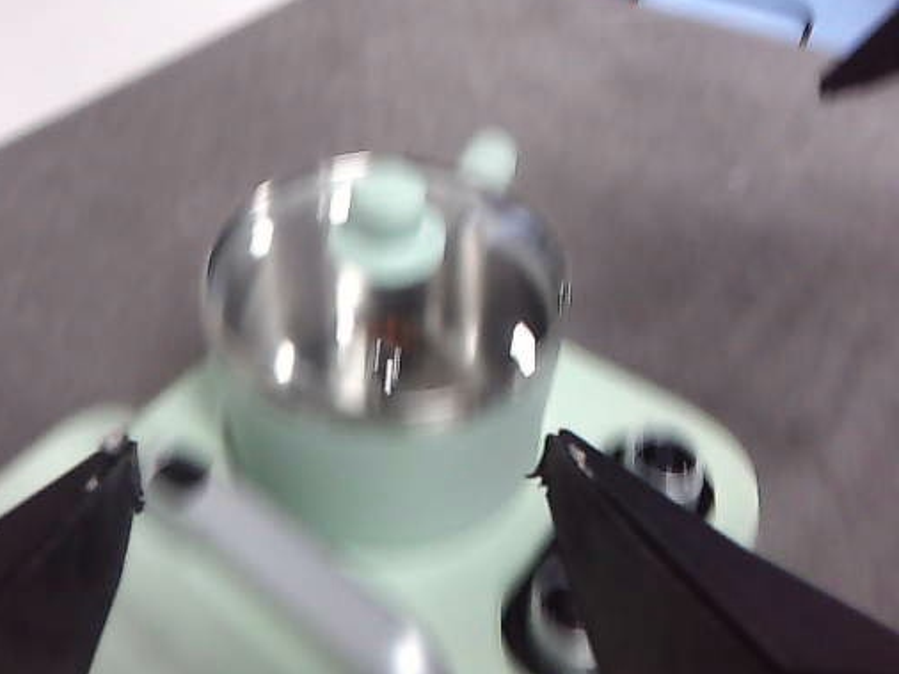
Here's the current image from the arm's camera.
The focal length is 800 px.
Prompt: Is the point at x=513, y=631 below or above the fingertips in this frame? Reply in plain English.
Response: The point at x=513, y=631 appears below the fingertips in the frame.

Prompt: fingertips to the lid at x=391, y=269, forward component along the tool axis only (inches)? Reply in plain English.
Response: I'd say 8.6 inches.

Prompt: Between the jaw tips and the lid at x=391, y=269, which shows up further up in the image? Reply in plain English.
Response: In the image, the lid at x=391, y=269 appears further up.

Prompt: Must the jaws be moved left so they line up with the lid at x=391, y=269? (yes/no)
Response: no

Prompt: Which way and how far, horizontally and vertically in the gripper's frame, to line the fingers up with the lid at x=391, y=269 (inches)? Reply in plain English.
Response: It's 0.8 inches to the right and 2.0 inches down.

